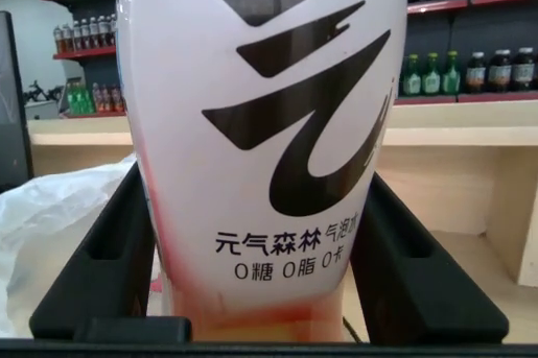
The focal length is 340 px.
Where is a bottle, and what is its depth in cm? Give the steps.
Position in the image: (522, 62)
Edges: (521, 89), (524, 47)
Apparent size = sqrt((524 - 521)^2 + (89 - 47)^2) = 42 px
Physical size: about 18.2 cm
Depth = focal length * physical size / apparent size = 340 * 18.2 / 42 = 147.3 cm
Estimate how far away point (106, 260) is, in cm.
7.9
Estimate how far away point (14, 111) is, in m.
0.574
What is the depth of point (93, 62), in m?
2.242
